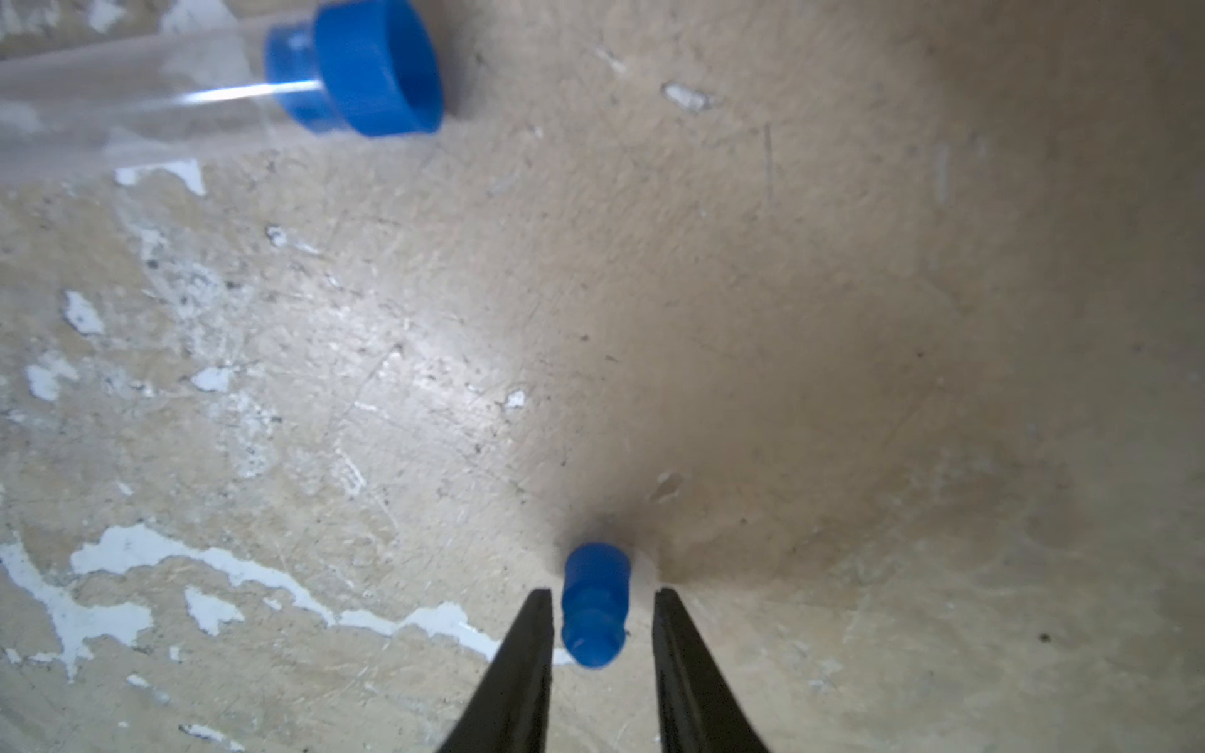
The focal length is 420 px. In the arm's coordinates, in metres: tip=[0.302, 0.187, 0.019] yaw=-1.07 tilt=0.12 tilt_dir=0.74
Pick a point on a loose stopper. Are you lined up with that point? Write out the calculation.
Loose stopper: at (595, 606)
Spot straight below the gripper: (602, 615)
Error right in the image ≈ -0.002 m
Error up in the image ≈ 0.005 m
Image right, in the arm's axes = (cos(yaw), sin(yaw)) = (cos(-1.07), sin(-1.07)) = (0.480, -0.877)
Image up, in the arm's axes = (-sin(yaw), cos(yaw)) = (0.877, 0.480)
Move = error right × image right + error up × image up = -0.002 × (0.480, -0.877) + 0.005 × (0.877, 0.480) = (0.003, 0.004) m
Goal = tip + move = (0.302, 0.187) + (0.003, 0.004) = (0.305, 0.191) m
Distance to move = √(0.003² + 0.004²) = 0.005 m
Lined up (within 0.02 m)? 0.005 < 0.02, so yes
